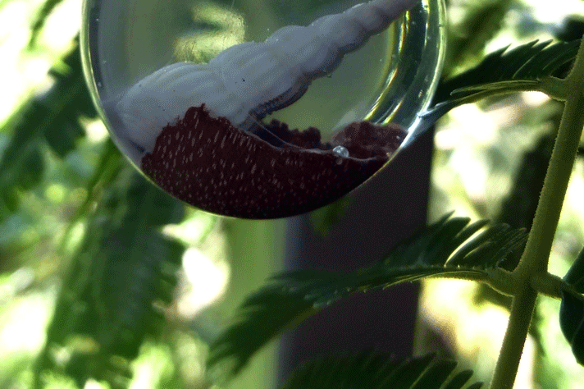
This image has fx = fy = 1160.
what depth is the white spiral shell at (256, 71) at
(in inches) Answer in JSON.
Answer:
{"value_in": 3.6}
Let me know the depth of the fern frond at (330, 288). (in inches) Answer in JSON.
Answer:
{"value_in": 4.2}
